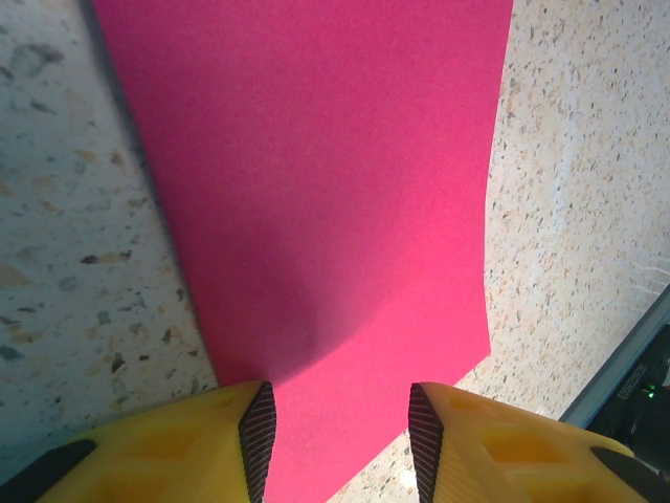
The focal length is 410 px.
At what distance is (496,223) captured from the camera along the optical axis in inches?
5.45

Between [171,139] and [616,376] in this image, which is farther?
[616,376]

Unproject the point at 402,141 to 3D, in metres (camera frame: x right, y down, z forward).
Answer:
(0.016, -0.026, 0.097)

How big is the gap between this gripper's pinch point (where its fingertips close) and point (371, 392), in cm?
2.7

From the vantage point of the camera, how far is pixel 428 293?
0.401 ft

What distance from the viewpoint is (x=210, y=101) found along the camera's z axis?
2.63 inches

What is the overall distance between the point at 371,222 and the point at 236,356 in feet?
0.141

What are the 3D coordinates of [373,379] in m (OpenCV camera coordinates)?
(0.011, 0.037, 0.116)

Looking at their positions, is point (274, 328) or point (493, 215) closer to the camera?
point (274, 328)

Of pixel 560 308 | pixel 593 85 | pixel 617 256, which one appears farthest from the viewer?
pixel 617 256

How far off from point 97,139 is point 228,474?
2.19 inches

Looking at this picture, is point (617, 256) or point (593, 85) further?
point (617, 256)

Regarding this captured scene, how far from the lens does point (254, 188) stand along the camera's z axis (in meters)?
0.076

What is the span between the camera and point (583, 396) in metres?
0.278

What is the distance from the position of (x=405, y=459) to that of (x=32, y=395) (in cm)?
11.8

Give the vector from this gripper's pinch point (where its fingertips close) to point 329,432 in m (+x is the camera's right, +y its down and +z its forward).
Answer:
(-0.003, 0.015, 0.017)

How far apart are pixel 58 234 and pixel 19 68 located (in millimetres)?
23

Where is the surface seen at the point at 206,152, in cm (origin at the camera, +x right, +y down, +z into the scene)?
(-2.2, -1.7, 6.9)

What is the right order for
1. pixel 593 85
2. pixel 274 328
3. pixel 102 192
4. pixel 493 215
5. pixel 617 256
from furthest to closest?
pixel 617 256
pixel 593 85
pixel 493 215
pixel 274 328
pixel 102 192

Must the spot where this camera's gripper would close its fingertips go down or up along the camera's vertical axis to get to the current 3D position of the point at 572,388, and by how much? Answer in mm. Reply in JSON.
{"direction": "down", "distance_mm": 50}

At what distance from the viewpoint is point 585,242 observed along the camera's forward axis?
0.196 metres

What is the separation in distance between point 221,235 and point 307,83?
3.3 centimetres

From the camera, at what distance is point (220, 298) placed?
79 millimetres

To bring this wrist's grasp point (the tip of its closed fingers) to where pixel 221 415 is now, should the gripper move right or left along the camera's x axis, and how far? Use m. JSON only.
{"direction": "left", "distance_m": 0.021}

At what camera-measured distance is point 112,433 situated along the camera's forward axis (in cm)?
6.5

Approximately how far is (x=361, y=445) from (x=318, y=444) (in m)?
0.019

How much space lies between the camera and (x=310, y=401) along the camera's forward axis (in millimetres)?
102
